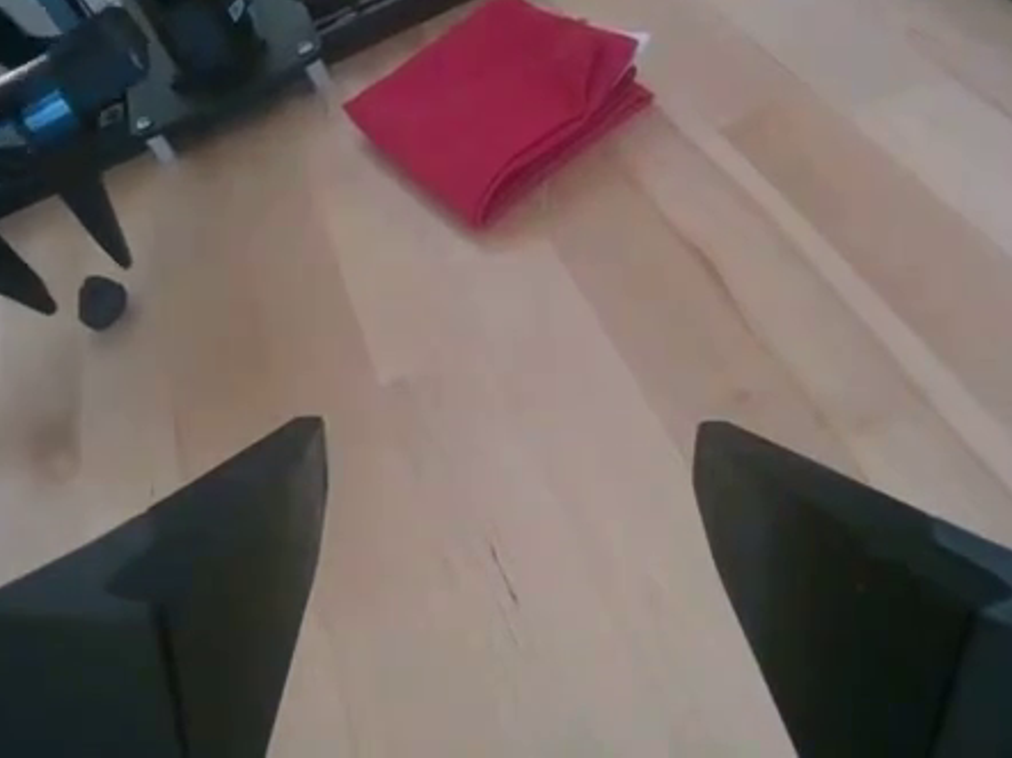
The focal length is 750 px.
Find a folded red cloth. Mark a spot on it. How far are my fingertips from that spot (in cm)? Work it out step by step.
Where the fingertips would meet: at (516, 472), depth ≈ 10.9 cm
Folded red cloth: at (500, 95), depth ≈ 36.6 cm
Ahead = object depth − fingertip depth = 36.6 − 10.9 = 25.7 cm
Right of the fingertips ≈ 1.7 cm
Down from the fingertips ≈ -14.1 cm
Straight-line distance = √(ahead² + right² + down²) = √(25.7² + 1.7² + (-14.1)²) = 29.4 cm
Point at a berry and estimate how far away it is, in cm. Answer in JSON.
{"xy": [101, 303], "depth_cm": 38.5}
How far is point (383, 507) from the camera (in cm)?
28.7
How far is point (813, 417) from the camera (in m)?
0.256
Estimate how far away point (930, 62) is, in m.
0.324
